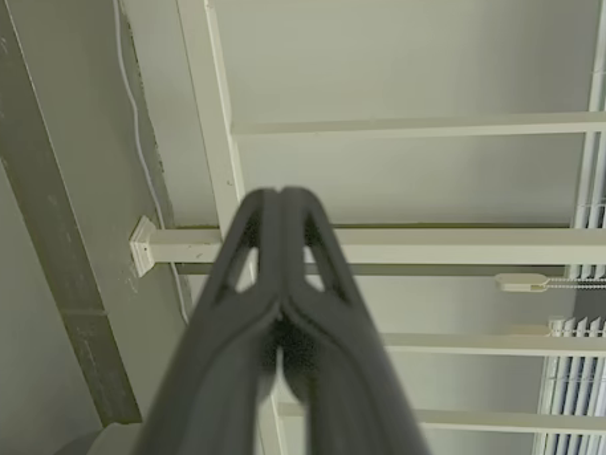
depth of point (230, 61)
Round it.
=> 106 centimeters.
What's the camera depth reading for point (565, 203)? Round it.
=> 110 centimeters.
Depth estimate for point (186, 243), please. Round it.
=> 101 centimeters.
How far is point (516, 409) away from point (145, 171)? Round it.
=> 80 centimeters.
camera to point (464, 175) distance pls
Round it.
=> 111 centimeters.
